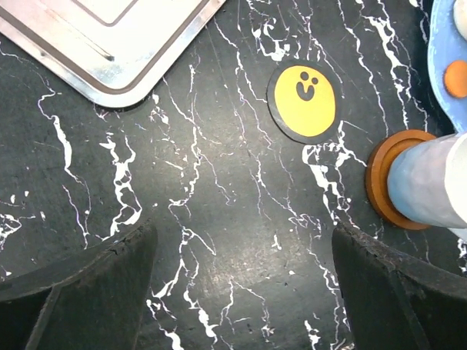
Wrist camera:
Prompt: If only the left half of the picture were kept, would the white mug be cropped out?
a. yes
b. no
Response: a.

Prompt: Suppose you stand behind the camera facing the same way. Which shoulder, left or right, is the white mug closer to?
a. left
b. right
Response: b.

